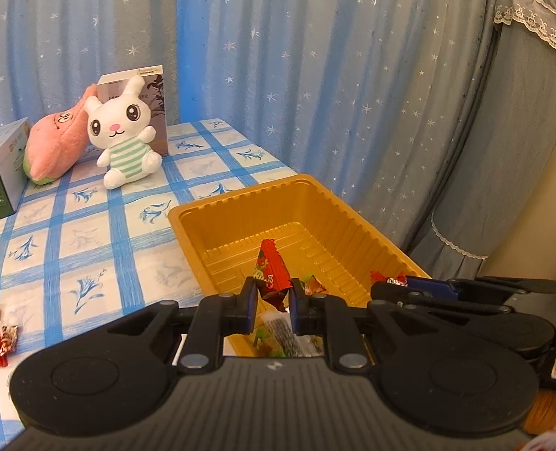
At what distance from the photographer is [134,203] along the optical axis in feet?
1.323

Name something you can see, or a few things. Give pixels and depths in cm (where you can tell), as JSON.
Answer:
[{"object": "orange tray", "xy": [245, 206], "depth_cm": 36.0}, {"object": "grey carton", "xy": [156, 108], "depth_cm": 45.9}, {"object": "pink plush", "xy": [55, 145], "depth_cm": 37.5}, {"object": "green box", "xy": [6, 170]}, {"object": "red wrapped snack", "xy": [271, 270], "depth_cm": 13.9}, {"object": "white plush rabbit", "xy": [124, 132], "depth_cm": 38.7}]

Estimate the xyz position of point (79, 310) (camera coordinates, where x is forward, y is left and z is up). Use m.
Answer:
(0.250, 0.238, -0.105)

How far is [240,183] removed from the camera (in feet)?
1.560

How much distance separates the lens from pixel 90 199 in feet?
1.305

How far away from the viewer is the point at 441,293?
17.2 centimetres

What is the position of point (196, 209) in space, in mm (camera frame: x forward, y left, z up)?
(321, 99, 19)

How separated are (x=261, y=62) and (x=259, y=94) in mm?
98

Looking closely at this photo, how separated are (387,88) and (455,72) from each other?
35.1 centimetres

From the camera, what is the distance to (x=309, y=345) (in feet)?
0.804

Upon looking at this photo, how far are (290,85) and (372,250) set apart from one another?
60.0cm

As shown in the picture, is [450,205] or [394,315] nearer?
[394,315]

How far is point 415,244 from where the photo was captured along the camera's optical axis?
1.345m

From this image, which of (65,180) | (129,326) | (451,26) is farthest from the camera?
(451,26)

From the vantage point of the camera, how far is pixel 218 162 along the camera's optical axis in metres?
0.528

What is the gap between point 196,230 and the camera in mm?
330

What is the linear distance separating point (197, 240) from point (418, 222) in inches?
48.65

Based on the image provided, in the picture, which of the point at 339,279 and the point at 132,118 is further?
the point at 132,118
